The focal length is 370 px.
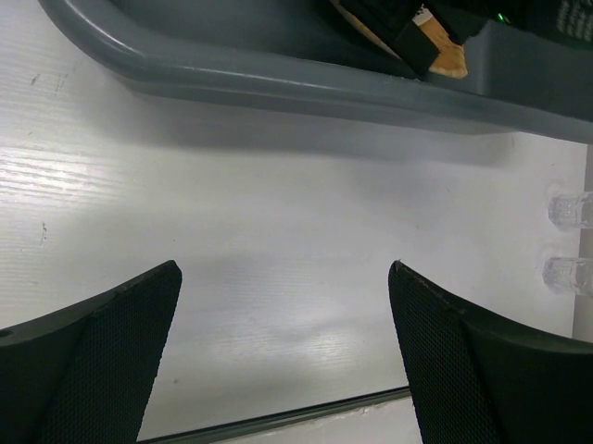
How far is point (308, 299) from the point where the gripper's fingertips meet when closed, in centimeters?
21.6

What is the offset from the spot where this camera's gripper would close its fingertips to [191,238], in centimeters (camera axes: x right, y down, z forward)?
(-8.0, -0.6, 15.0)

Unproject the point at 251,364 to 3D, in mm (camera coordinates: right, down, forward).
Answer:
(-41, 127, 330)

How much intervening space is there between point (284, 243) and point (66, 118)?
0.652ft

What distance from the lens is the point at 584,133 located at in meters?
0.34

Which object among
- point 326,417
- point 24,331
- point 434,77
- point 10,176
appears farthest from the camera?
point 434,77

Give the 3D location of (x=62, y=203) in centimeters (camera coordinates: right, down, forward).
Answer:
(-16.5, -1.6, 25.4)

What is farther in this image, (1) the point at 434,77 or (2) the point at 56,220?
(1) the point at 434,77

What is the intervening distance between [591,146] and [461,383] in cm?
77.4

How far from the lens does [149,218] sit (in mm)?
283

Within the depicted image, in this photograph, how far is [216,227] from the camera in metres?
0.31

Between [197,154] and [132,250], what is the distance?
0.303ft

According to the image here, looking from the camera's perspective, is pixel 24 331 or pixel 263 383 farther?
pixel 263 383

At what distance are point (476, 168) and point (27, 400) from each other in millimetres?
523

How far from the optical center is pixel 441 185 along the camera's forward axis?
451 mm

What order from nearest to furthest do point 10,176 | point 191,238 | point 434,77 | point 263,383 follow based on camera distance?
point 10,176, point 191,238, point 263,383, point 434,77

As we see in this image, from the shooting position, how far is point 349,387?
0.39 meters

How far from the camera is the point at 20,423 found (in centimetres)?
6.6

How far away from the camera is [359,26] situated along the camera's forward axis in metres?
0.34

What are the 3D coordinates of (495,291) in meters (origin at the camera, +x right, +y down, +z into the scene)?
(0.285, 0.095, 0.518)

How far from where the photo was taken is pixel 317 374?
0.37 meters

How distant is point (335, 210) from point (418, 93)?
0.16 meters

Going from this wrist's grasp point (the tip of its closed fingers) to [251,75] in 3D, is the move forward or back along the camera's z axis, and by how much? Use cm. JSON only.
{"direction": "forward", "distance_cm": 2.8}

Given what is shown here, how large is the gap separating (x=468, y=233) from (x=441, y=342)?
0.43 metres

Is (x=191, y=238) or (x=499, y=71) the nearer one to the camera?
(x=191, y=238)

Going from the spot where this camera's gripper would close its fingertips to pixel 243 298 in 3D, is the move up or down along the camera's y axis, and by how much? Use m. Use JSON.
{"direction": "down", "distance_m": 0.048}

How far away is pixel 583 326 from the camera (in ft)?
2.11
